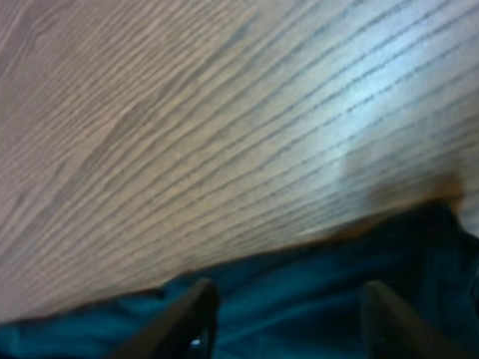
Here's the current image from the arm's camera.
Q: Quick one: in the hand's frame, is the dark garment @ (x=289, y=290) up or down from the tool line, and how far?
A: down 67 mm
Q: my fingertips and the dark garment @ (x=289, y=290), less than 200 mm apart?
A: yes
